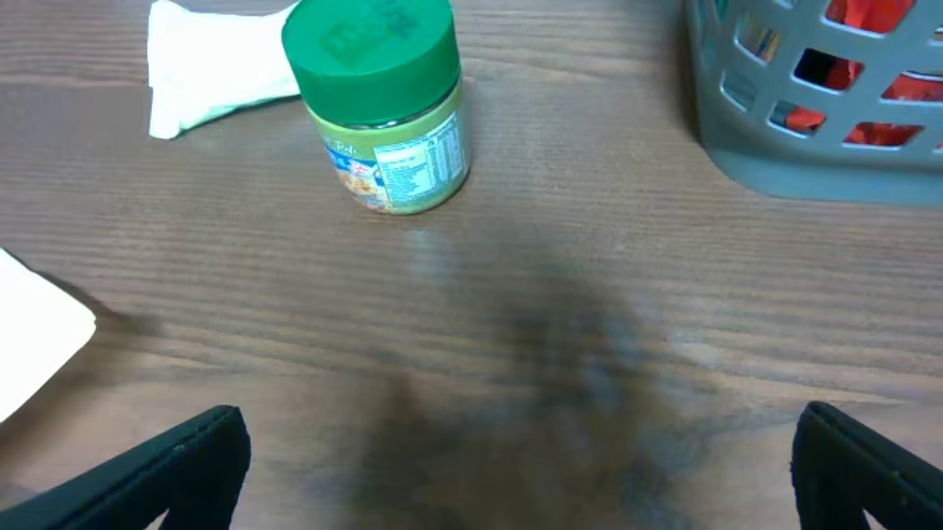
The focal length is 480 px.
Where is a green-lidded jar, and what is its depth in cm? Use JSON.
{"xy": [372, 49], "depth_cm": 17.5}
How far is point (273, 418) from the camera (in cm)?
18.9
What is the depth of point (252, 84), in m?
0.27
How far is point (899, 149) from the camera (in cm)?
18.1
